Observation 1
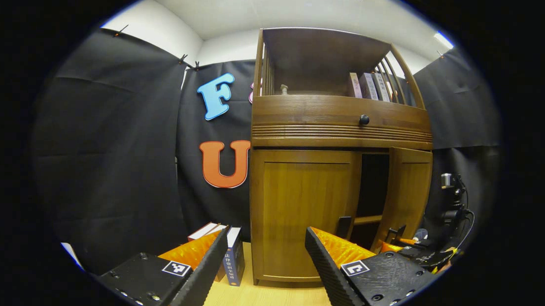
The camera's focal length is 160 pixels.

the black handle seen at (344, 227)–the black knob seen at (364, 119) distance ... 30.7 centimetres
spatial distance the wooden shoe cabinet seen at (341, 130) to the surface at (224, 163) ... 63.8 centimetres
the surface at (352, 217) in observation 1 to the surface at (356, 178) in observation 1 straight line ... 12.1 centimetres
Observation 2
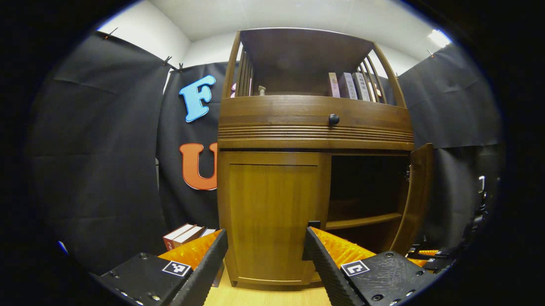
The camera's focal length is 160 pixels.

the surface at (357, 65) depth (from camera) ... 58.5 centimetres
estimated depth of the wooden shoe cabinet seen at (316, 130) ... 35.1 centimetres
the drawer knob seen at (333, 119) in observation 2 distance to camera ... 33.7 centimetres
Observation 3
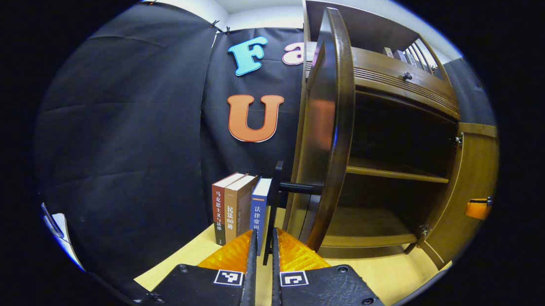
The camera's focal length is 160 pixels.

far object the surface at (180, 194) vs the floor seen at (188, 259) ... the surface at (180, 194)
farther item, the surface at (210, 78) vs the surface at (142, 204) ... the surface at (210, 78)
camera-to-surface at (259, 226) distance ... 39.0 centimetres
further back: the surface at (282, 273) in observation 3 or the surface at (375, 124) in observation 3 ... the surface at (375, 124) in observation 3
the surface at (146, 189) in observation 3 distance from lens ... 53.3 centimetres
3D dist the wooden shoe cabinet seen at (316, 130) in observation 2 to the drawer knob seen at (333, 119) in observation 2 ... 5.2 centimetres
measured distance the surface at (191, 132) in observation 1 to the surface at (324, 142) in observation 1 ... 76.1 centimetres
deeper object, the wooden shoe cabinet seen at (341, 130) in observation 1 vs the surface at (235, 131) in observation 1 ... the surface at (235, 131) in observation 1
